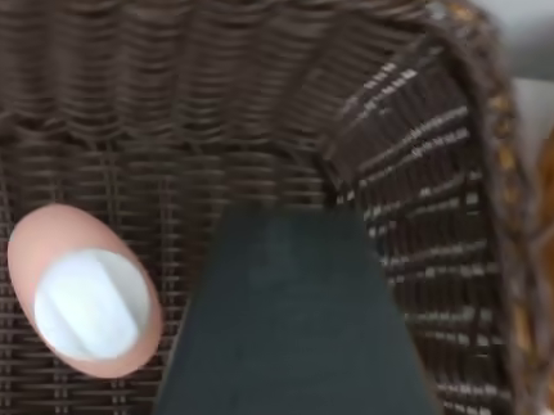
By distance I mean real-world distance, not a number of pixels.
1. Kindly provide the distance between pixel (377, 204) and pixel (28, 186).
Somewhere around 13.8 cm.
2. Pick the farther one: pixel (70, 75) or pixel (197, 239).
That's pixel (197, 239).
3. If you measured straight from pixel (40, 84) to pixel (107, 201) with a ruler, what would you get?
I'd say 5.3 cm.
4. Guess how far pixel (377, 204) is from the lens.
Its depth is about 32.1 cm.
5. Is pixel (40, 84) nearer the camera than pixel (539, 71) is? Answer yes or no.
yes
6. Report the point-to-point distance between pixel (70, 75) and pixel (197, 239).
About 8.2 cm apart.
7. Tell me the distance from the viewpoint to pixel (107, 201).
About 30.6 cm from the camera.
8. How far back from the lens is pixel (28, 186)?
Somewhere near 30.1 cm.
